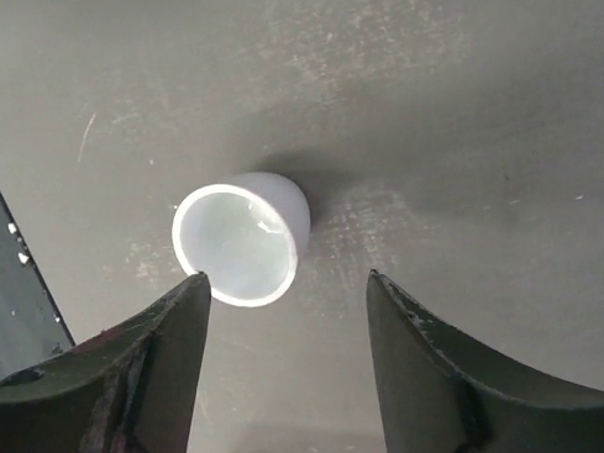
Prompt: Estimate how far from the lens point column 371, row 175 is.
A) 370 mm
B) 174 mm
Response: B

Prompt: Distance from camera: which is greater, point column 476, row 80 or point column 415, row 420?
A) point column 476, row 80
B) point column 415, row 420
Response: A

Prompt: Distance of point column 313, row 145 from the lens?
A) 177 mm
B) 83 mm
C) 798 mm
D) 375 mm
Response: A

